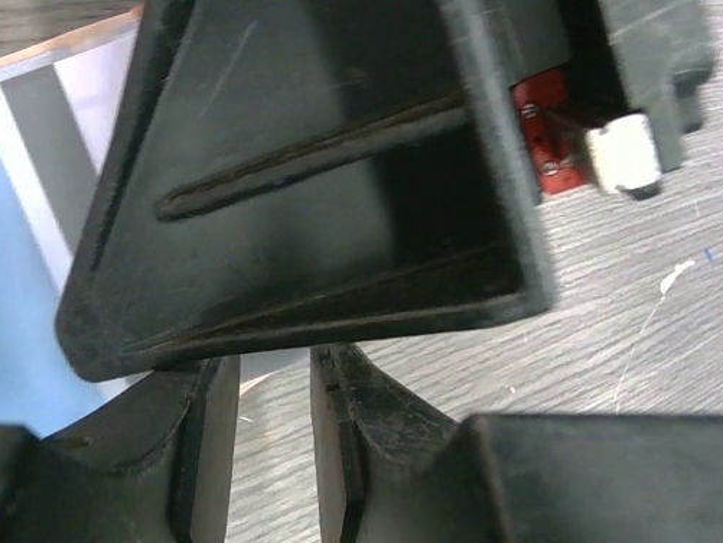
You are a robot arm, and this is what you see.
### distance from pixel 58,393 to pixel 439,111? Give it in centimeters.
about 10.9 centimetres

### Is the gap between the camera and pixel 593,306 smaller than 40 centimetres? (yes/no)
yes

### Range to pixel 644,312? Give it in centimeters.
about 27.9 centimetres

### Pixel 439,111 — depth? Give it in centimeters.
about 7.4 centimetres

